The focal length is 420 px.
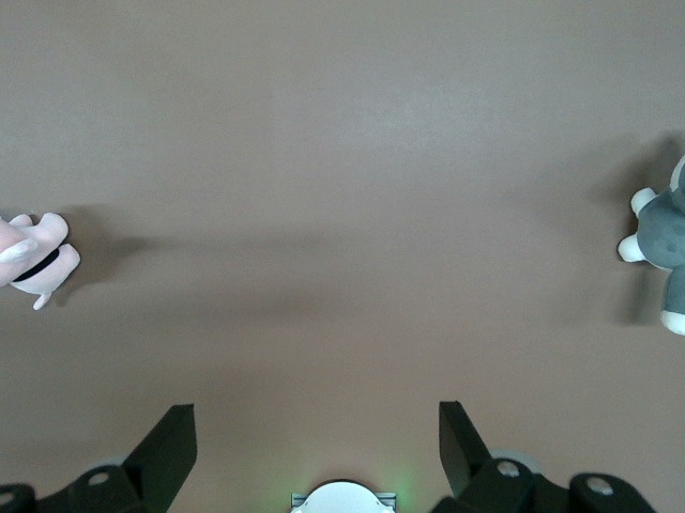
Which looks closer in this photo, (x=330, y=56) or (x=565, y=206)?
(x=330, y=56)

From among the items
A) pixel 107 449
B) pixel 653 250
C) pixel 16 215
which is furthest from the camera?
pixel 107 449

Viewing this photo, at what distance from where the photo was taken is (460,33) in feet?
1.878

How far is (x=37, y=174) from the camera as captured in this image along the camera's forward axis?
0.622m

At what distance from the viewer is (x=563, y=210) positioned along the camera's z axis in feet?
2.036

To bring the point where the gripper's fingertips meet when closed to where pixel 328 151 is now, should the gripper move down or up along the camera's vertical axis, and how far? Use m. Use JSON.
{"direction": "up", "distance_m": 0.217}

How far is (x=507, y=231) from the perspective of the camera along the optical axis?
0.629m

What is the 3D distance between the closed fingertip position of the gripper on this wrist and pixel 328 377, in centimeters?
54.0

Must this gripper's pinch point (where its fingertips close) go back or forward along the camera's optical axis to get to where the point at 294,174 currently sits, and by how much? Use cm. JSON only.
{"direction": "forward", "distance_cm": 45.3}

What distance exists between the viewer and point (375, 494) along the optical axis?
2.397 ft

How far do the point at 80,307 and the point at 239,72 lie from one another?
1.477 ft

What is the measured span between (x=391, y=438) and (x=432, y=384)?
0.123m

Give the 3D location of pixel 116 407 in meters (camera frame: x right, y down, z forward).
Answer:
(-0.392, 0.257, 0.704)

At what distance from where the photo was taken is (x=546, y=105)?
1.935 ft

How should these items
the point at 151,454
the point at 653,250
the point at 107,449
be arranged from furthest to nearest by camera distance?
the point at 107,449 → the point at 653,250 → the point at 151,454

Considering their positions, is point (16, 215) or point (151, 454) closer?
point (151, 454)

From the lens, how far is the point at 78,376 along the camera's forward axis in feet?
2.272

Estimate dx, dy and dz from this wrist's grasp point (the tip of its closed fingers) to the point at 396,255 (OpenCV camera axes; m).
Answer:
(0.090, -0.063, 0.476)

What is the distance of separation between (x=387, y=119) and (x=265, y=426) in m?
0.540

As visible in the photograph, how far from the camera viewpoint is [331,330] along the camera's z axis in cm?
66.8

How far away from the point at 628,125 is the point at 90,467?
3.416 ft

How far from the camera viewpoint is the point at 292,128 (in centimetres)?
60.3

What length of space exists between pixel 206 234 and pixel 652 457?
2.745 feet

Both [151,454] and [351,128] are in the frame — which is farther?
[351,128]

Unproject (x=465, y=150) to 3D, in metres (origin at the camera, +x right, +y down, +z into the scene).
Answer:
(0.175, -0.158, 0.605)

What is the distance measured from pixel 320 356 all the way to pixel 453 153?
1.244 ft

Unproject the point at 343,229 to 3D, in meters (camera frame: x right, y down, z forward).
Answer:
(-0.003, -0.044, 0.633)
